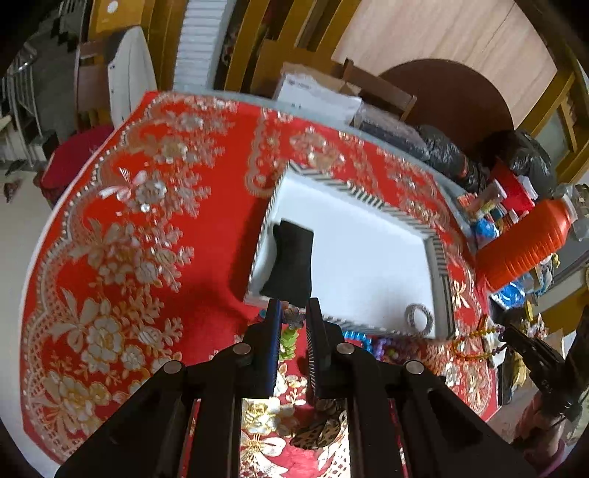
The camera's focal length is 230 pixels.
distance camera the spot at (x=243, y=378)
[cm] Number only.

7.0

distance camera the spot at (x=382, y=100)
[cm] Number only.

91.3

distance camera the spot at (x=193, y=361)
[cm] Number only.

19.2

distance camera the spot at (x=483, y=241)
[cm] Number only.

53.9

